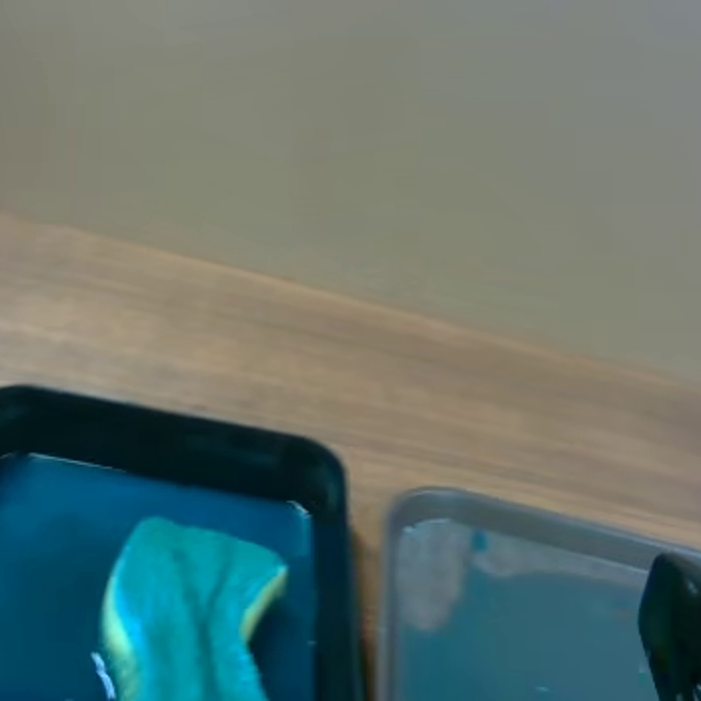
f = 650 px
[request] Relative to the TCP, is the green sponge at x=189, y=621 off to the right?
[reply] No
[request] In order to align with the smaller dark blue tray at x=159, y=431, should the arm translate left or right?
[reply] Easy: left.
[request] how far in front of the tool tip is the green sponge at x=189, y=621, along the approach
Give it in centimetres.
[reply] 10.4 cm more.
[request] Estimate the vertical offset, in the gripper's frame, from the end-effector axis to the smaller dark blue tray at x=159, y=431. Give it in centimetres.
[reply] It's 10.6 cm down.
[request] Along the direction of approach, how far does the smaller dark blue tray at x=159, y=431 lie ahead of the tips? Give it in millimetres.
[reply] Roughly 213 mm.
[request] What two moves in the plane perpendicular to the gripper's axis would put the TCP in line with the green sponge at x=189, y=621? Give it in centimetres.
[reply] Shift 4.8 cm left and 12.2 cm down.
